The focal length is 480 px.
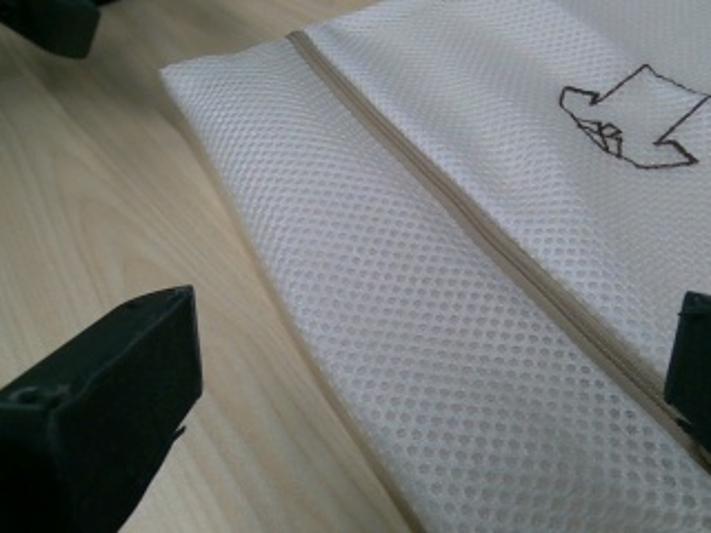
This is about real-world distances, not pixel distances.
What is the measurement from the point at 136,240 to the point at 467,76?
0.161 m

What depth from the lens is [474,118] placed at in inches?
8.06

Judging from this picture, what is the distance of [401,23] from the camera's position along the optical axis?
10.13 inches

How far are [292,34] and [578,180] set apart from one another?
173 mm

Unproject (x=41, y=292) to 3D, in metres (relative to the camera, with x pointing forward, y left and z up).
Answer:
(0.177, 0.111, -0.009)

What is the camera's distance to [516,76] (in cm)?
21.8

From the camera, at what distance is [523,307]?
150 millimetres

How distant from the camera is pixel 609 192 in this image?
0.557ft

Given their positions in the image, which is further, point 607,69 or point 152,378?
point 607,69

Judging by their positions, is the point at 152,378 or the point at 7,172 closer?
the point at 152,378

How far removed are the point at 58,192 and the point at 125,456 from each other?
0.176m

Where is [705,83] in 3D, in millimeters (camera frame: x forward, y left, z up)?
(192, -146, 77)

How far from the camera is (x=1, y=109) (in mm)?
250

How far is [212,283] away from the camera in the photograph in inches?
6.70

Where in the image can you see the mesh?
[414, 312]

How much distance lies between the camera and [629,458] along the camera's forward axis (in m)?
0.120

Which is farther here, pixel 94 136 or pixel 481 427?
pixel 94 136
